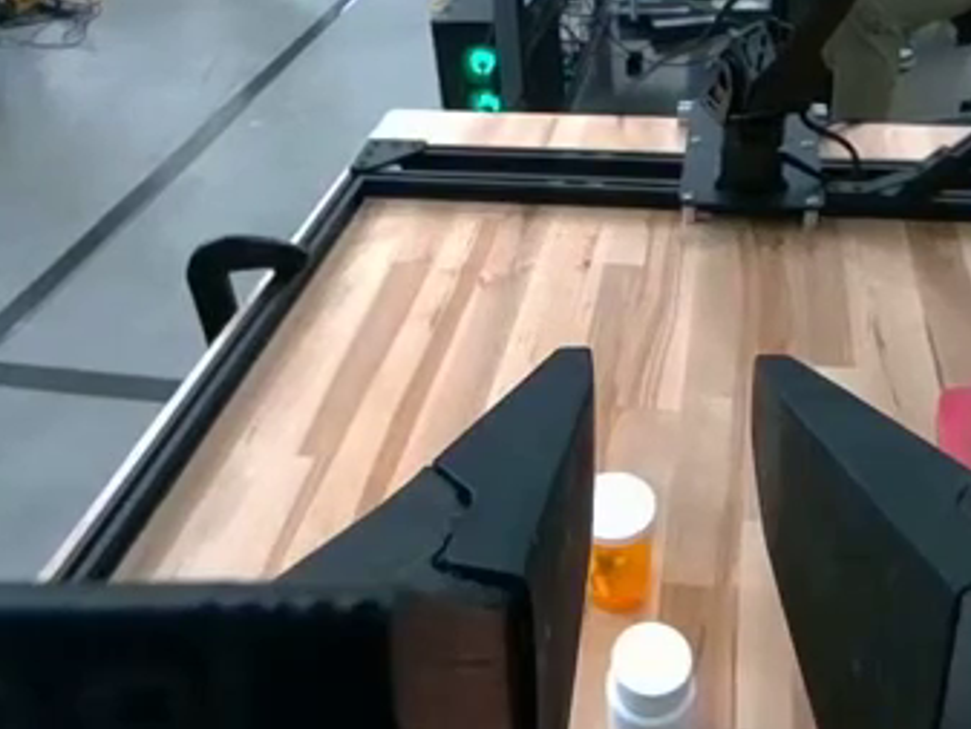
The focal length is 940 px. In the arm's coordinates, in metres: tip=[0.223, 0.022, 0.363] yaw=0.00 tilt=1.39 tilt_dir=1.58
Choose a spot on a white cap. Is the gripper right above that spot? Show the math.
White cap: pixel (655, 661)
Spot straight below the gripper: below the picture
Gap right in the picture: about -0.001 m
Gap up in the picture: about 0.176 m
Picture right, in the arm's axes = (cos(yaw), sin(yaw)) = (cos(0.00), sin(0.00)) = (1.000, 0.000)
Picture up, in the arm's axes = (-sin(yaw), cos(yaw)) = (0.000, 1.000)
Move = gap right * picture right + gap up * picture up = -0.001 * (1.000, 0.000) + 0.176 * (0.000, 1.000) = (-0.001, 0.176) m
New position = tip + move = (0.223, 0.022) + (-0.001, 0.176) = (0.222, 0.198) m
Distance to move = sqrt((-0.001)^2 + 0.176^2) = 0.176 m
Lined up (within 0.02 m)? 0.176 >= 0.02, so no
